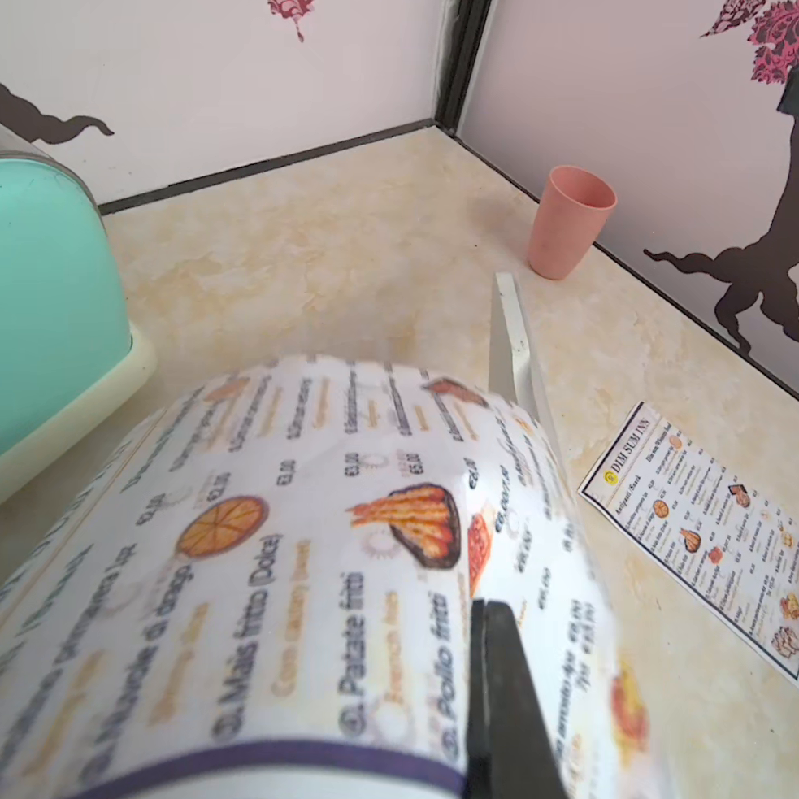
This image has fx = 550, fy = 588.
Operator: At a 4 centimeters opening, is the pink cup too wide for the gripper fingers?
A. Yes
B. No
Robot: A. Yes
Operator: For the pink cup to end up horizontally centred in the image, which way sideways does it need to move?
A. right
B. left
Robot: B. left
